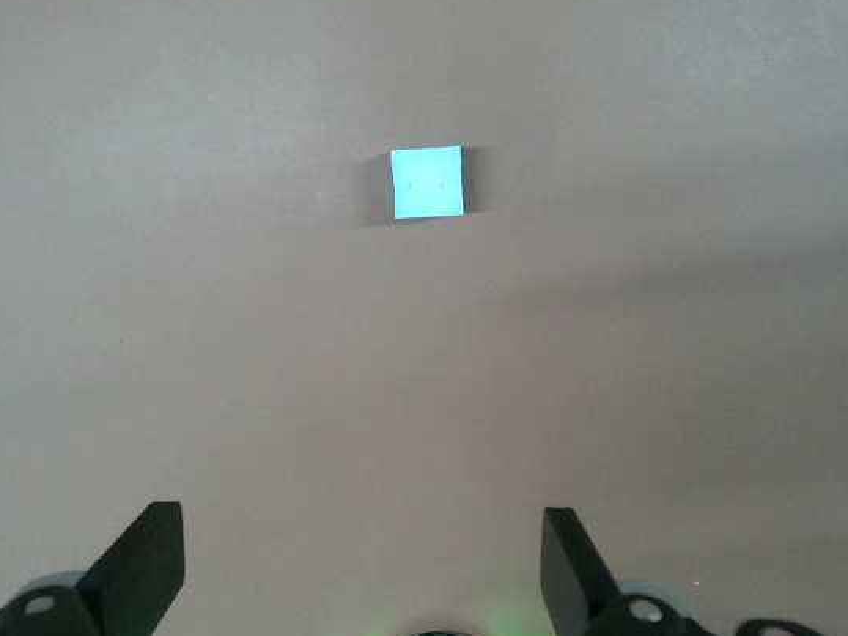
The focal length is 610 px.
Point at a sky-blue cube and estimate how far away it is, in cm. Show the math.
Pixel: (425, 172)
Opposite edges: (426, 149), (429, 217)
Size in pixels = sqrt((429 - 426)^2 + (217 - 149)^2) = 68 px
Real size: about 6.3 cm
Distance = focal length * real size / size in pixels = 610 * 6.3 / 68 = 56.5 cm
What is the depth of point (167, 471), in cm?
67.3
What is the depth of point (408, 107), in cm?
57.0
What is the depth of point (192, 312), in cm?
62.8
